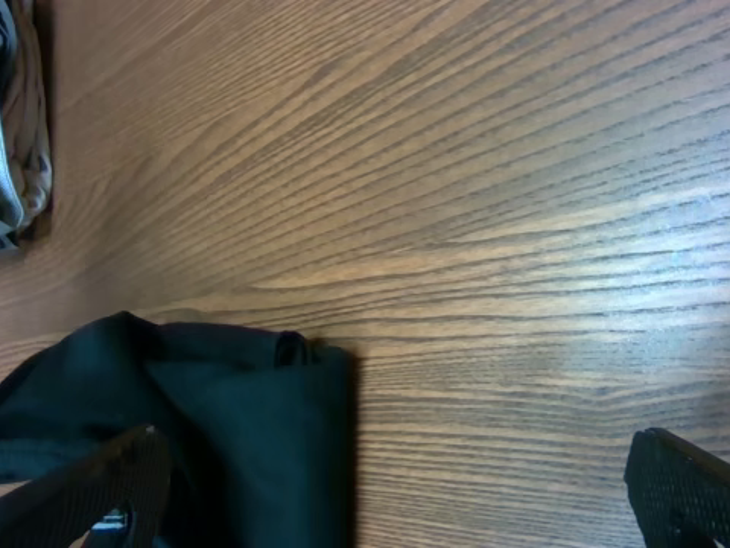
| the spot at <672, 168> camera depth | 181 millimetres |
| the spot at <177, 317> observed depth | 358 millimetres |
| Distance (the spot at <672, 168>, the spot at <704, 67>) | 39 millimetres |
| nearer to lens (the spot at <183, 308> / the spot at <704, 67>) | the spot at <704, 67> |
| line length the spot at <183, 308> to the spot at <412, 262> | 189 millimetres |
| the spot at <412, 262> camera depth | 247 millimetres |
| the spot at <105, 474>-the spot at <653, 425> closer to camera | the spot at <105, 474> |
